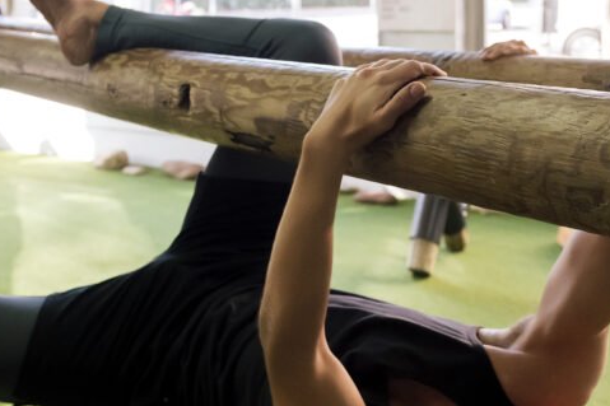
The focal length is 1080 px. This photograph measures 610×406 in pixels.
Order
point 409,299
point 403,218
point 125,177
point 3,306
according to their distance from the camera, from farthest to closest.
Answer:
point 125,177 → point 403,218 → point 409,299 → point 3,306

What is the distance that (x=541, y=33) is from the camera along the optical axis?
6.34 metres

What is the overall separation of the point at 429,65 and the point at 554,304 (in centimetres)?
48

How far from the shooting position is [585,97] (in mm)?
1050

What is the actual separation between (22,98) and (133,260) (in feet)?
13.8

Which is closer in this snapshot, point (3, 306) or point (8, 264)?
point (3, 306)

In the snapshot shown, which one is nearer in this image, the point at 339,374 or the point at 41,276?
the point at 339,374

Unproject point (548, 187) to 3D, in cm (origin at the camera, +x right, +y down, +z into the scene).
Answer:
(23, -1, 104)

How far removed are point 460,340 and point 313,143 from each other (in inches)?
18.7

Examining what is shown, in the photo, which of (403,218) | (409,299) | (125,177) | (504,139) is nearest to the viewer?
(504,139)

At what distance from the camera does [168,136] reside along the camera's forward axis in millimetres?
7645

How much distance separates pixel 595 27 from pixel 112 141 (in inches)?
143

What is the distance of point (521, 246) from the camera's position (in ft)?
17.4

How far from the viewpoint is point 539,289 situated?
4.44 m

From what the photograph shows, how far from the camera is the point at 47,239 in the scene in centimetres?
531

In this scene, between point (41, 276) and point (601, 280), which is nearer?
point (601, 280)

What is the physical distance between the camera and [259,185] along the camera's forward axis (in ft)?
6.09

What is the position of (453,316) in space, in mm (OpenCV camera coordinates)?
(552, 420, 3973)

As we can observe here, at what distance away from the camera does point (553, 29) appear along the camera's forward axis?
630cm

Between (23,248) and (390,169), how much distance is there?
4177 mm

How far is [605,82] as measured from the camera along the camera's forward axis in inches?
76.4

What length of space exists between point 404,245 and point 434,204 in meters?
0.66

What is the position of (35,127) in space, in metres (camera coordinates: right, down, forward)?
(-2.10, -0.58, 8.52)
